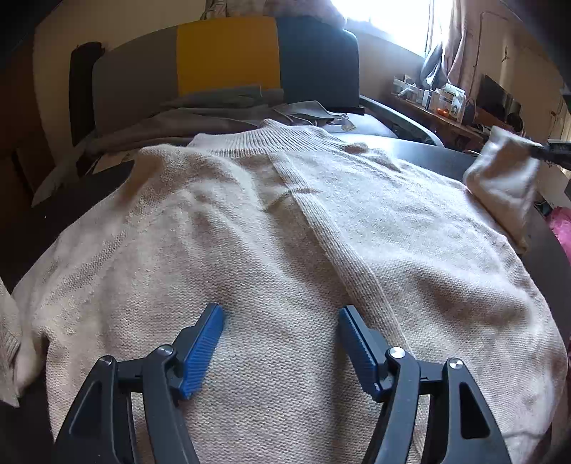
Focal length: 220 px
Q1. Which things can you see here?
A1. A beige knit garment on a dark surface, a chair with a yellow and dark back, a cluttered shelf, a window with a curtain, and two blue-tipped gripper fingers.

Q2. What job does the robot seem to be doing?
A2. Handling or folding a garment

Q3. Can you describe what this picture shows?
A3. A beige knit garment is spread over a dark surface in front of a gripper with blue-tipped fingers, with a yellow and dark chair back, a cluttered shelf and a bright window behind it.

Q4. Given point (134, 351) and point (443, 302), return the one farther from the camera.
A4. Out of point (134, 351) and point (443, 302), the one further from the camera is point (443, 302).

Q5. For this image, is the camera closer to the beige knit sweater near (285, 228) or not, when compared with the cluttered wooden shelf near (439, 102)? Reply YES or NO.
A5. YES.

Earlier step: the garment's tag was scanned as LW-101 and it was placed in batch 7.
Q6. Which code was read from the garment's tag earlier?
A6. LW-101

